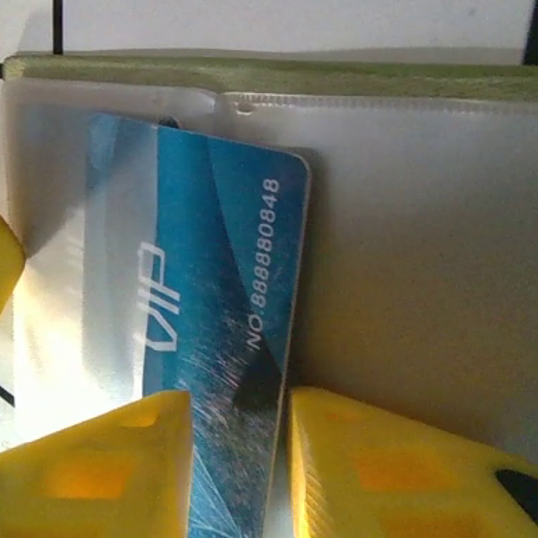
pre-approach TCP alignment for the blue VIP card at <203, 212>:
0.6 cm left and 3.1 cm up
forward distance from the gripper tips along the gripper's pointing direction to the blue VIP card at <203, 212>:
1.7 cm
